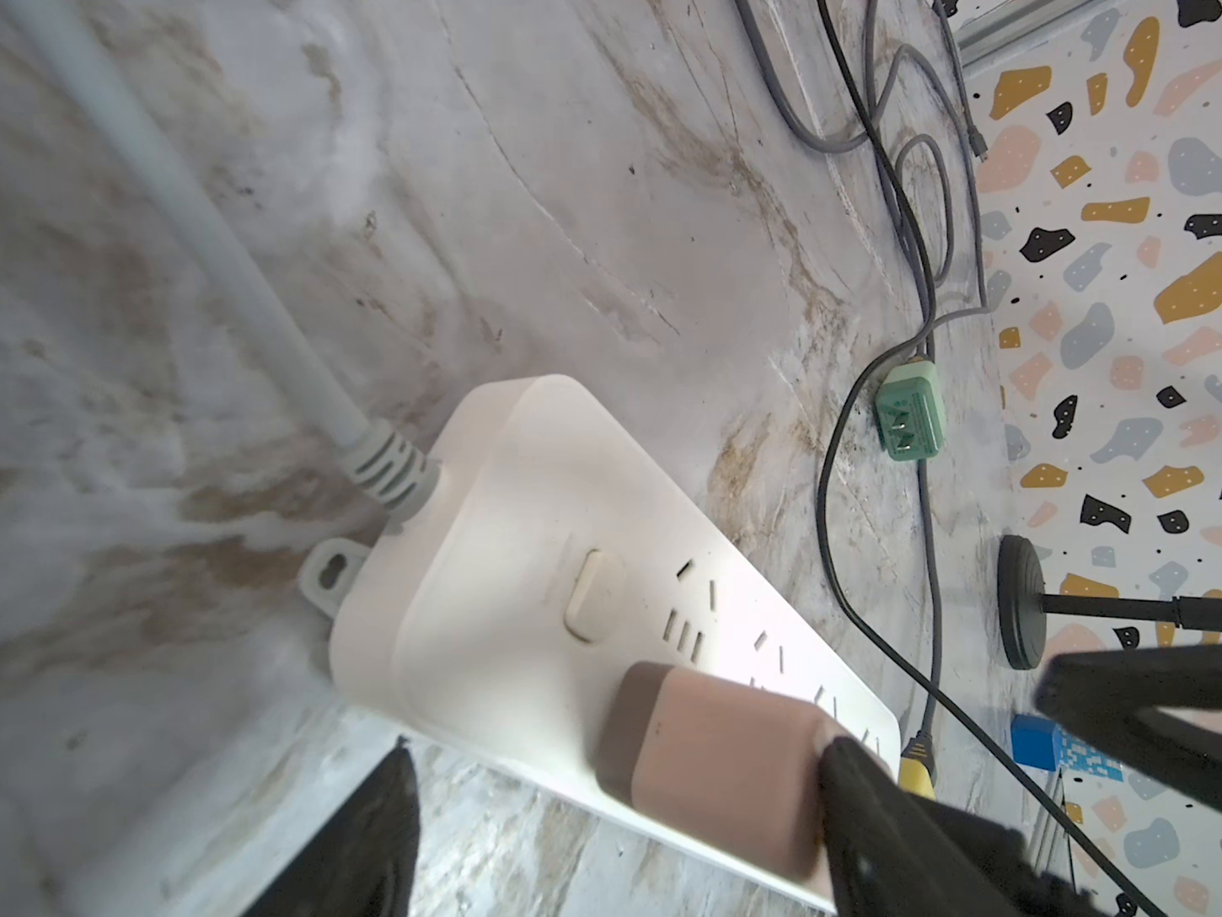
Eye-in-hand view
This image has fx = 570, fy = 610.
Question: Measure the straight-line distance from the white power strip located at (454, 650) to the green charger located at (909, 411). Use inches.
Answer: Approximately 11.2 in.

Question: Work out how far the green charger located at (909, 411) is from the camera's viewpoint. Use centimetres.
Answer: That's 30.6 cm.

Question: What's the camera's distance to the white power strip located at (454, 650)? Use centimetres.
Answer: Looks like 9.4 cm.

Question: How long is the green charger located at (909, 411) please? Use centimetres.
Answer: 5.0 cm.

